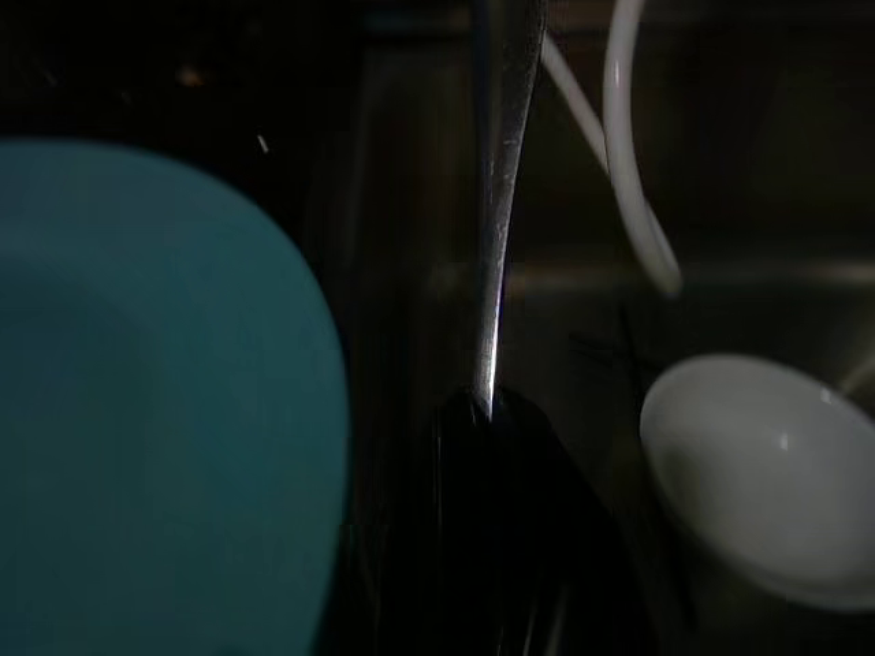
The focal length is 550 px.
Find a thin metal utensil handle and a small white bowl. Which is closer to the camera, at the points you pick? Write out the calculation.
Thin metal utensil handle: at (505, 178), depth ~ 9.6 cm
Small white bowl: at (758, 472), depth ~ 33.7 cm
Compare the depths: 9.6 < 33.7
Closer to the camera: thin metal utensil handle
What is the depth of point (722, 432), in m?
0.347
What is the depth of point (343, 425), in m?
0.110
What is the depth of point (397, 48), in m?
0.292
